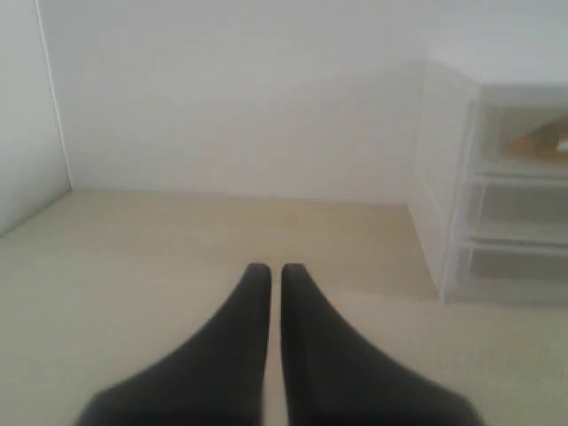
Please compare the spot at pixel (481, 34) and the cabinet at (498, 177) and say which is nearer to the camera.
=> the cabinet at (498, 177)
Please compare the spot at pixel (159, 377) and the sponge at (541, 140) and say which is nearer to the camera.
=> the spot at pixel (159, 377)
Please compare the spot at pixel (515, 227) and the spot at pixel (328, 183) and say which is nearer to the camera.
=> the spot at pixel (515, 227)
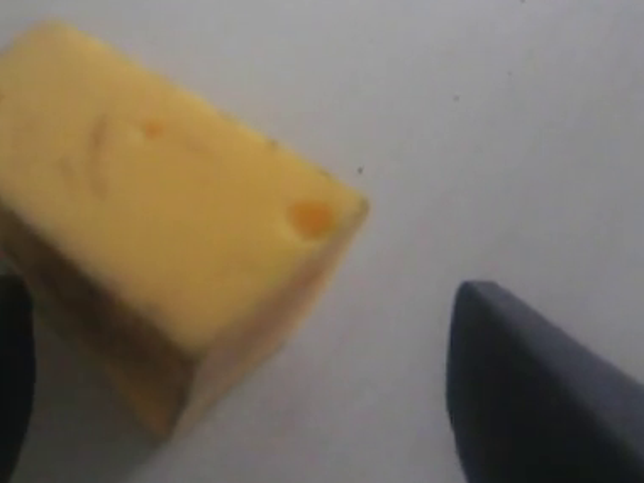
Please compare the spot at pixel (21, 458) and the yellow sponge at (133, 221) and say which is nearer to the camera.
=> the yellow sponge at (133, 221)
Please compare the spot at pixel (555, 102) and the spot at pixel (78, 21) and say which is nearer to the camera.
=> the spot at pixel (78, 21)
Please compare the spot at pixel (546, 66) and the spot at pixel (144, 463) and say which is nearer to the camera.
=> the spot at pixel (144, 463)
